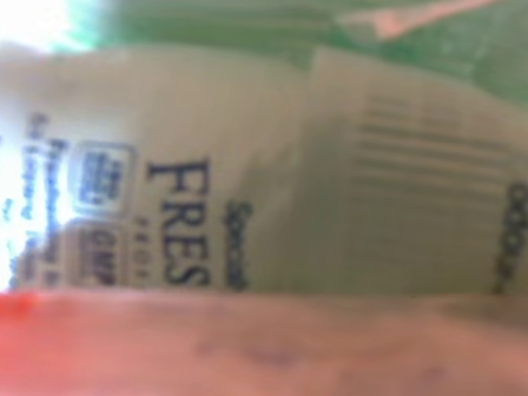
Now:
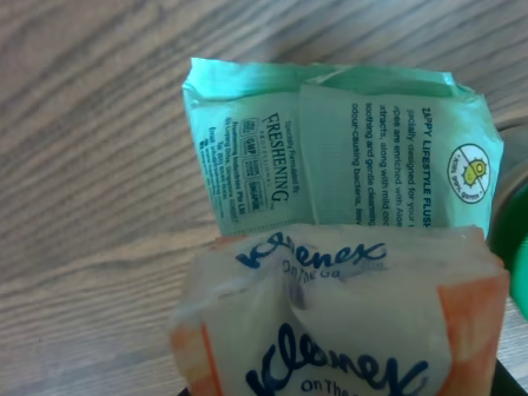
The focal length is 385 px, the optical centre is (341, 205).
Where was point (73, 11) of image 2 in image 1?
out of view
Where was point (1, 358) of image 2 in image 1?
out of view
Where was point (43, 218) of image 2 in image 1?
out of view
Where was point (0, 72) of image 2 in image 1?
out of view
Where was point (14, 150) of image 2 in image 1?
out of view
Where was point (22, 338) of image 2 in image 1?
out of view
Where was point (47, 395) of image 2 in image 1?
out of view
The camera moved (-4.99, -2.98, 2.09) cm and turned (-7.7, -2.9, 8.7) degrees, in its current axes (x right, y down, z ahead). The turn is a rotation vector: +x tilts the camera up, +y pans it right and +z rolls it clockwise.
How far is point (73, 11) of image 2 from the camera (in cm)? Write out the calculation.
Same point in image 1: out of view, so can't triangulate
Estimated depth: about 17.7 cm
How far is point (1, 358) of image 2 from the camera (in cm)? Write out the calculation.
Same point in image 1: out of view, so can't triangulate
Estimated depth: about 26.0 cm
